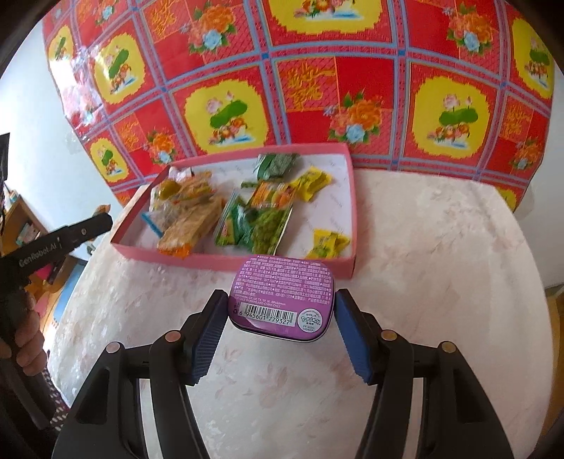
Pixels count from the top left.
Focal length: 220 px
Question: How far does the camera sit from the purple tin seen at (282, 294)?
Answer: 4.5 inches

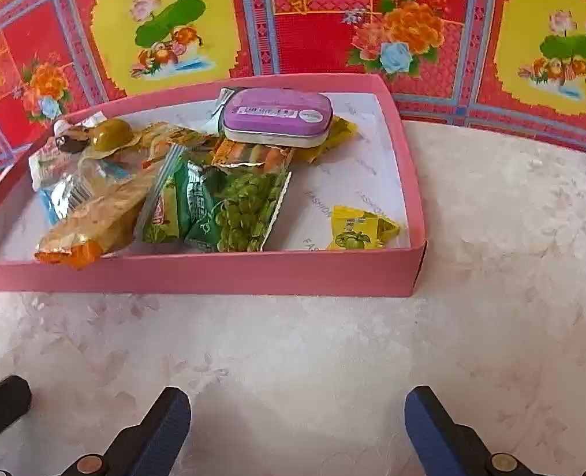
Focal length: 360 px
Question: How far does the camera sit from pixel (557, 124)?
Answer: 9.0 inches

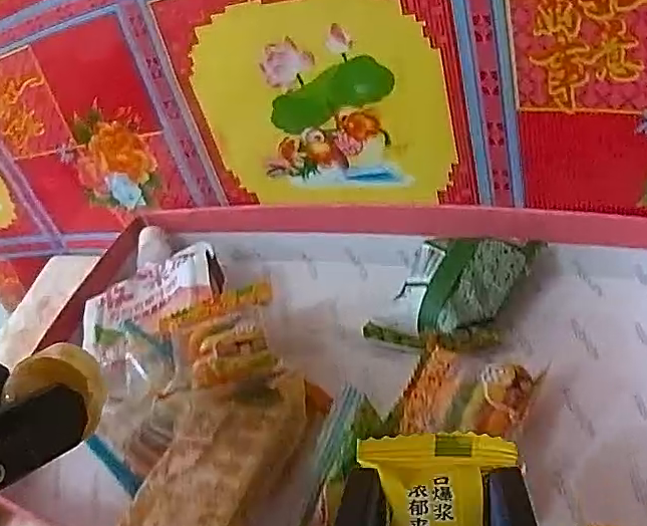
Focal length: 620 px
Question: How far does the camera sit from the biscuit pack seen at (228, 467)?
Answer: 7.6 inches

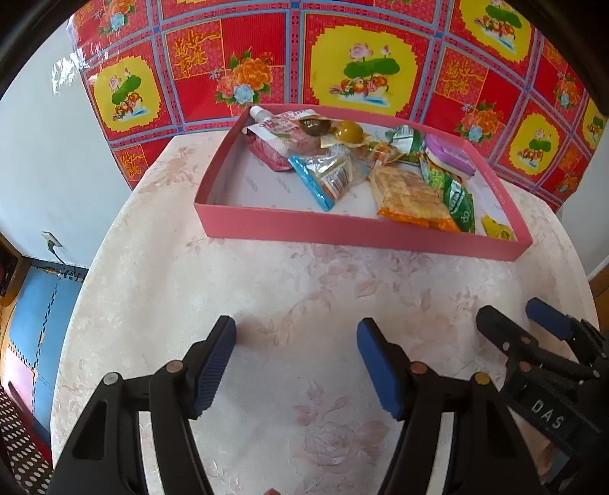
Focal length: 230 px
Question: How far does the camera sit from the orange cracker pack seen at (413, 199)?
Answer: 5.1 inches

